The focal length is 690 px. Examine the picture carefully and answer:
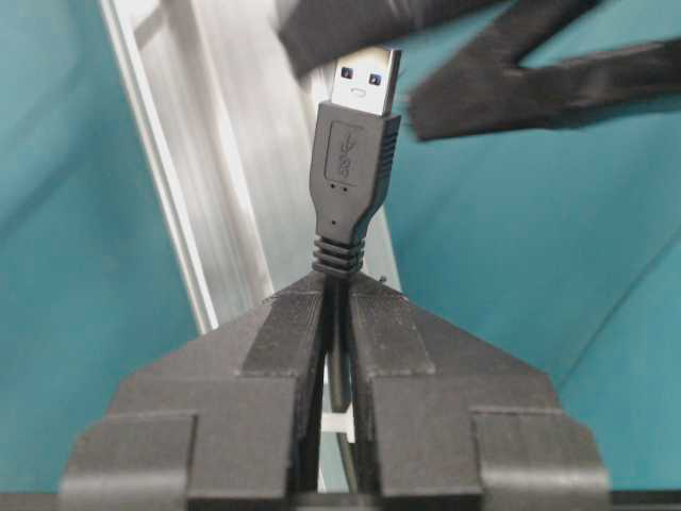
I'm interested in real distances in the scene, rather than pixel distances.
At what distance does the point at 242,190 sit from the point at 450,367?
0.387 feet

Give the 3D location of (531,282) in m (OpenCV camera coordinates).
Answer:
(0.078, 0.007, 0.275)

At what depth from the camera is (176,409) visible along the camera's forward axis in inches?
3.04

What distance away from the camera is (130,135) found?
0.204 m

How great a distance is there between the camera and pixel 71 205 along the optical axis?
200mm

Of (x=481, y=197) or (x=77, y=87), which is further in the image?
(x=481, y=197)

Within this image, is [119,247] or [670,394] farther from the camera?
[670,394]

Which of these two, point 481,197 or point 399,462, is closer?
point 399,462

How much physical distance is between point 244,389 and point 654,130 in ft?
0.869

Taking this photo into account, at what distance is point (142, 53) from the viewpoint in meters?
0.176

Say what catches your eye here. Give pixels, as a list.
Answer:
- cable (339, 351)

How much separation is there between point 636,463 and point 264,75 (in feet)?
0.816

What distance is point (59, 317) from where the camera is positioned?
20.3cm

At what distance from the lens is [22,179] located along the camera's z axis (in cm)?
19.4

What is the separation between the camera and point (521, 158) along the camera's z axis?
0.265 metres

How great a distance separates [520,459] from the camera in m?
0.071

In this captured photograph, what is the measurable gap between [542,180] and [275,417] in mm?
219

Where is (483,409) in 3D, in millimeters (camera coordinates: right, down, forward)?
(17, 16, 78)
